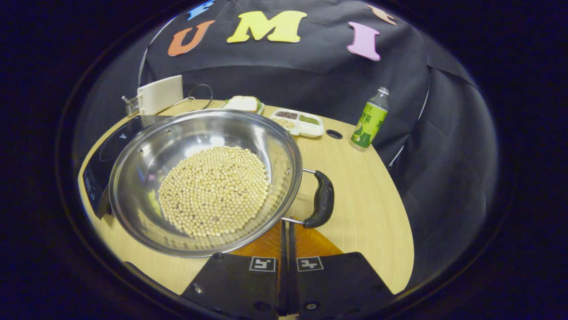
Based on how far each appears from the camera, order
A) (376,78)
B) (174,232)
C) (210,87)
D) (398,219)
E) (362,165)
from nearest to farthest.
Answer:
(174,232), (398,219), (362,165), (376,78), (210,87)

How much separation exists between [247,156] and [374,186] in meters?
0.265

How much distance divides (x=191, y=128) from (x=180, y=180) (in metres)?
0.112

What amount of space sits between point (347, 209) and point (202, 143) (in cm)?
28.4

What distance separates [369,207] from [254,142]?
242mm

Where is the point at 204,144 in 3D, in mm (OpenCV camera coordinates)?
(-149, -39, 233)

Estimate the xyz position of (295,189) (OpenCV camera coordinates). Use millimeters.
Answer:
(9, 26, 126)

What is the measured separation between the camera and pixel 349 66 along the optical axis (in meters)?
0.469

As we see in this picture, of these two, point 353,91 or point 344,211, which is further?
point 353,91

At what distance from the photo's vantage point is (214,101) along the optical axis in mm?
525

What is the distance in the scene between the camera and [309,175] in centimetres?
26.1

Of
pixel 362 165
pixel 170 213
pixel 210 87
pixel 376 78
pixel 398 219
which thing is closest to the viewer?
pixel 170 213

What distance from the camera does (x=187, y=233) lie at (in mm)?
122

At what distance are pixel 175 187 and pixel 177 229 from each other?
3.01 inches

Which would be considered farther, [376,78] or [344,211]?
[376,78]

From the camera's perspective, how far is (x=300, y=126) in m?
0.400

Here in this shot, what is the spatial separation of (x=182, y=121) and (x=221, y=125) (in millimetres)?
81

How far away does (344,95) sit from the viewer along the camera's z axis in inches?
22.74

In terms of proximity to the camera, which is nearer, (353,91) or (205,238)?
(205,238)

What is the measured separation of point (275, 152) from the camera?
8.26 inches

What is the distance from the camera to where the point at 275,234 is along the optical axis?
108mm

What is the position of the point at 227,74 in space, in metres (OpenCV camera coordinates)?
(-0.285, -0.495, 0.539)

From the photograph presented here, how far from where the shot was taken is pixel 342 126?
50.6cm
